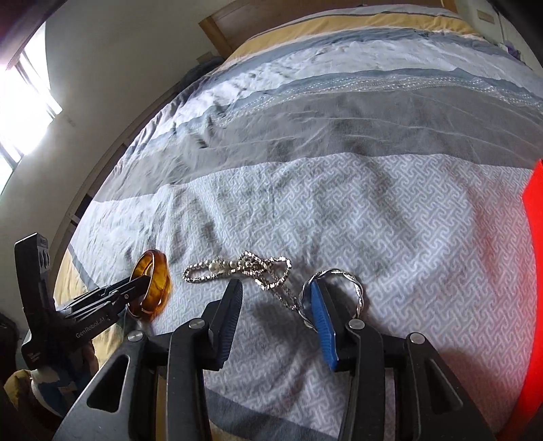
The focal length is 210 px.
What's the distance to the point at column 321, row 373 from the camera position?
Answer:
8.6 cm
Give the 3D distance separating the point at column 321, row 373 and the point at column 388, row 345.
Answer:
4.0 cm
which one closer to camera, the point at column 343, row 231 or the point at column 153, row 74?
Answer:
the point at column 343, row 231
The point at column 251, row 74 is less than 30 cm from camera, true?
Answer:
nope
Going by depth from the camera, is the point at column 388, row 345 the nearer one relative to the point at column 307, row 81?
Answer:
yep
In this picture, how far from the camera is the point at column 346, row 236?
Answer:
11.8 cm
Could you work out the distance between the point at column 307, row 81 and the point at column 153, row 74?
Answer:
165.5 cm
